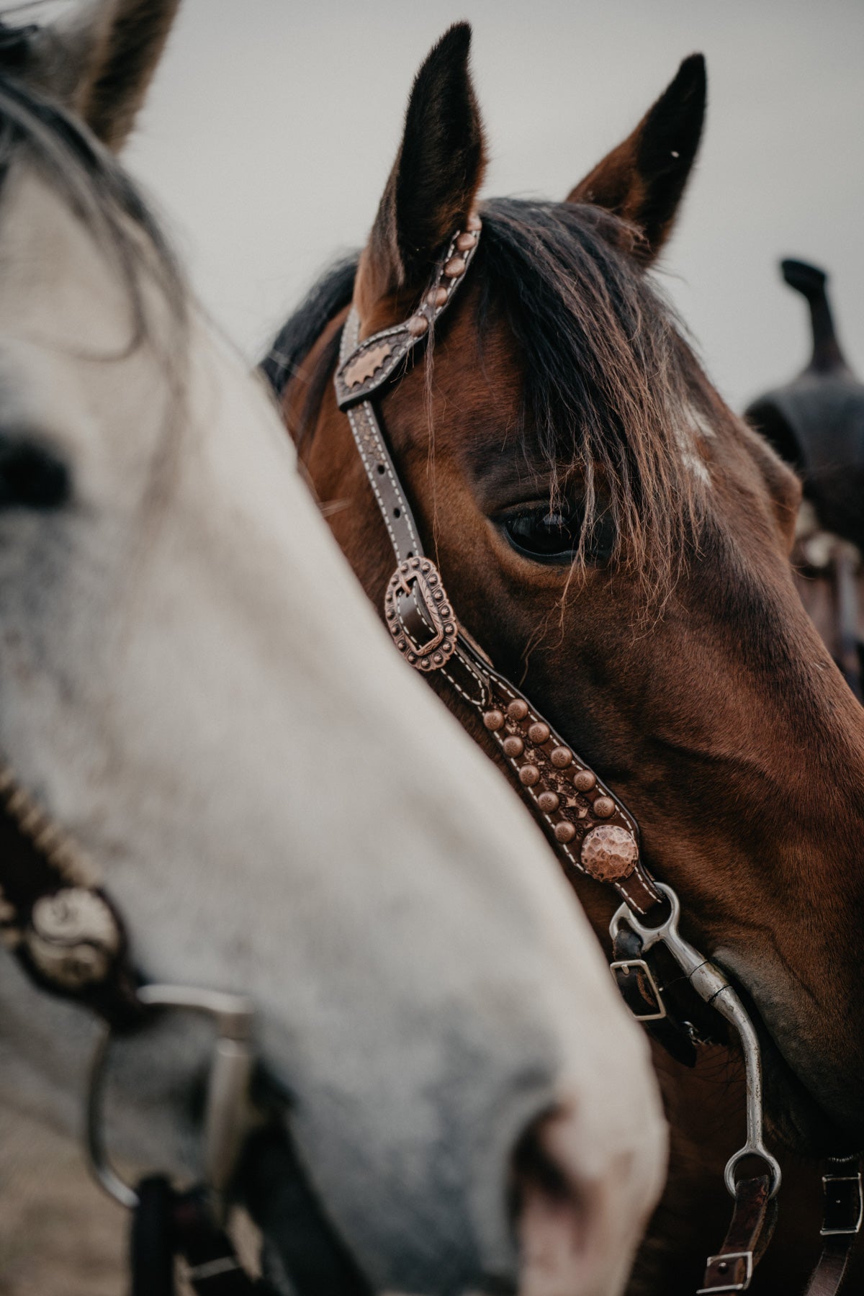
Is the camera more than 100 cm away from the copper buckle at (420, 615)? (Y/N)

N

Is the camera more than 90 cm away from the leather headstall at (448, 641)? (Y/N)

N

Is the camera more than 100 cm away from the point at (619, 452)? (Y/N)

N

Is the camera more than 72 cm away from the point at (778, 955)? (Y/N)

N

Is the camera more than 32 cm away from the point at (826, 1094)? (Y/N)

Y

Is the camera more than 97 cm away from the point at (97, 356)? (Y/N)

N

